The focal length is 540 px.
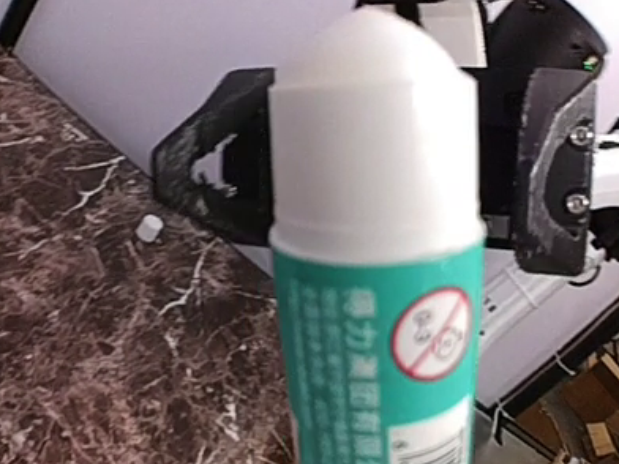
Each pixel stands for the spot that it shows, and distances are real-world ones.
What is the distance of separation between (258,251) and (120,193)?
0.702 ft

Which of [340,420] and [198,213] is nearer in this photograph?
[340,420]

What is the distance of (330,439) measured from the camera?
2.18 inches

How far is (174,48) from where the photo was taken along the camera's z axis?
2.380ft

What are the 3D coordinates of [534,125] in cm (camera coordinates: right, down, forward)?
(5.6, -2.7, 12.7)

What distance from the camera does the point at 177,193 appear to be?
0.482 feet

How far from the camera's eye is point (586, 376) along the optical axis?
332.8 centimetres

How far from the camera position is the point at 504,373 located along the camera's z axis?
0.79m

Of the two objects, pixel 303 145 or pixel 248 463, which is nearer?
pixel 303 145

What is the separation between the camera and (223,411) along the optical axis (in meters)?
0.50

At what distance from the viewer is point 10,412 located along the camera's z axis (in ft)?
1.16

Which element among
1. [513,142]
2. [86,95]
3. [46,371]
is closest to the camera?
[513,142]

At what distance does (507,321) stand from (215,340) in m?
0.31

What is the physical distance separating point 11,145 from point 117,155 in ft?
0.54

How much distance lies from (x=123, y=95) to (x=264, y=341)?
0.42m

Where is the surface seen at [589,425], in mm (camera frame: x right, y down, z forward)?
(1839, 1301, 3112)

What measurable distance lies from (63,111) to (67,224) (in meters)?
0.23

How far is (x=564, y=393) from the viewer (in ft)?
11.06

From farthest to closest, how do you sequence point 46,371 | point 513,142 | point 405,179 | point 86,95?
1. point 86,95
2. point 46,371
3. point 513,142
4. point 405,179

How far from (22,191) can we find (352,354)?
579mm

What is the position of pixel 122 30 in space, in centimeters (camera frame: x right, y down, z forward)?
(-28.0, -29.2, 73.2)

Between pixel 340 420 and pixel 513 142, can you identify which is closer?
pixel 340 420

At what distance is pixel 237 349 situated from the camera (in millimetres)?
580
